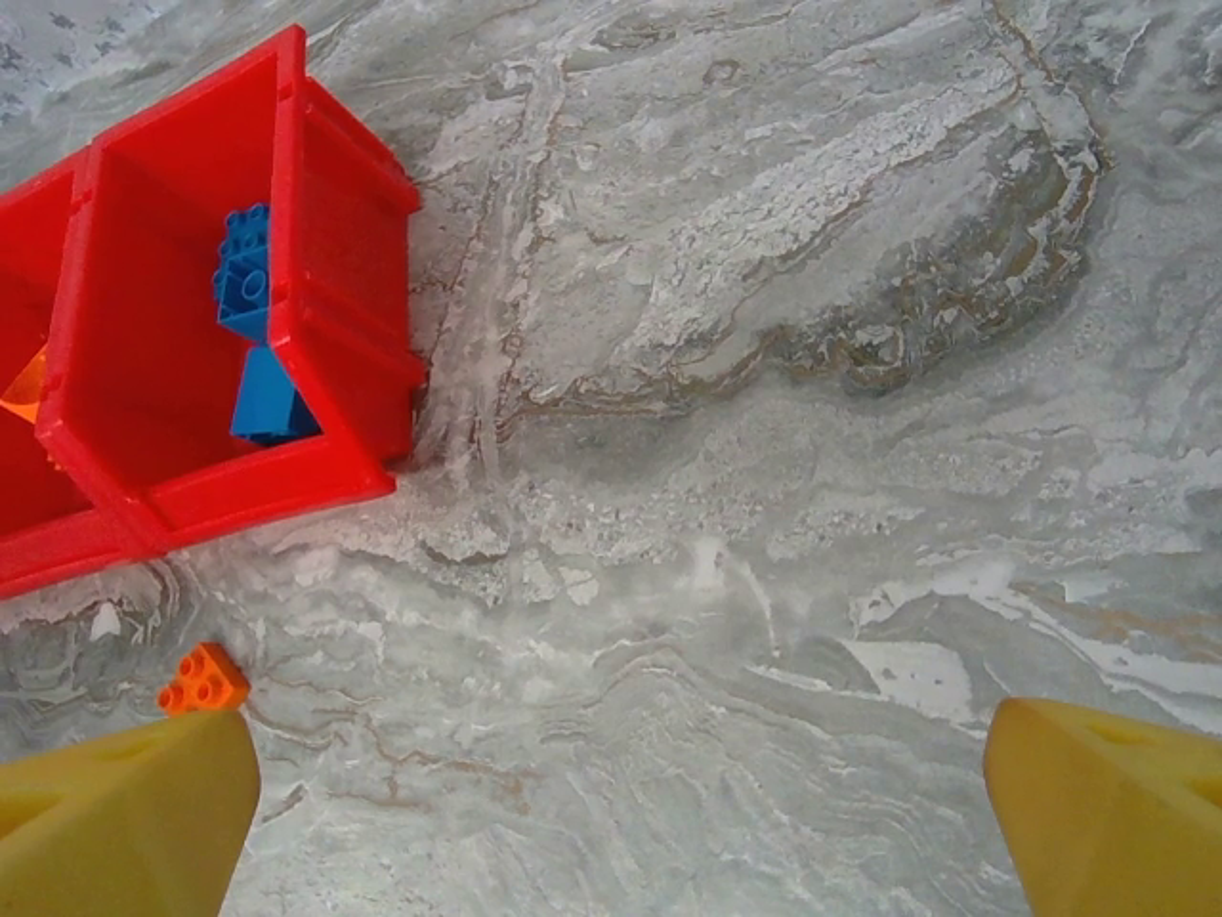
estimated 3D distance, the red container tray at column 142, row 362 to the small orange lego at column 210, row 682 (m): 0.14
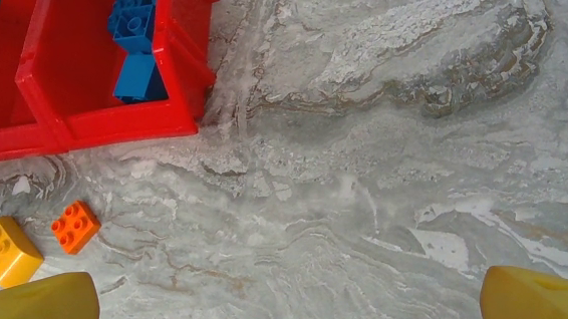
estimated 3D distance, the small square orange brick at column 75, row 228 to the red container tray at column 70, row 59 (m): 0.14
